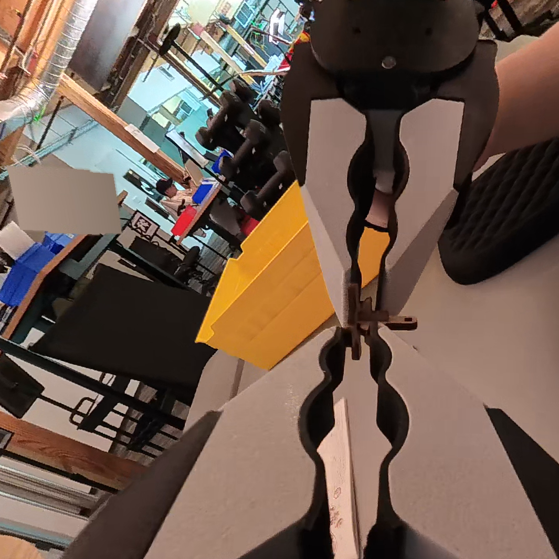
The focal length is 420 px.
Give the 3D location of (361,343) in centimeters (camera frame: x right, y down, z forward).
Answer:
(8.3, 6.5, 41.0)

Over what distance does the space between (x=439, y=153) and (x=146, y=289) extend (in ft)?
3.97

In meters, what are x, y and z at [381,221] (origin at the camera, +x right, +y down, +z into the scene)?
(0.062, -0.032, 0.255)

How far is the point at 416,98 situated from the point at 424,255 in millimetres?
74

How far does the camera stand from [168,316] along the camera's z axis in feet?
3.98

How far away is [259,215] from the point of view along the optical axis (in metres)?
1.18

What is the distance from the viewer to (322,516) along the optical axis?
2.62 inches

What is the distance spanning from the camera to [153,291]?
130.2 cm

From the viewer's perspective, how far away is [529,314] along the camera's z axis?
256 millimetres

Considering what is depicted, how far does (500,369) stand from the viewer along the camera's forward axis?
24.6cm

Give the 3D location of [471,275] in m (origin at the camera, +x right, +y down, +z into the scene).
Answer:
(0.154, -0.002, 0.324)

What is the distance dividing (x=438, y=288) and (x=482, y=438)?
308 mm

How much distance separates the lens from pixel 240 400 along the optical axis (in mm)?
98

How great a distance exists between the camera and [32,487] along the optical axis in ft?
13.55

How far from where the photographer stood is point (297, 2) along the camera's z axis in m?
5.25
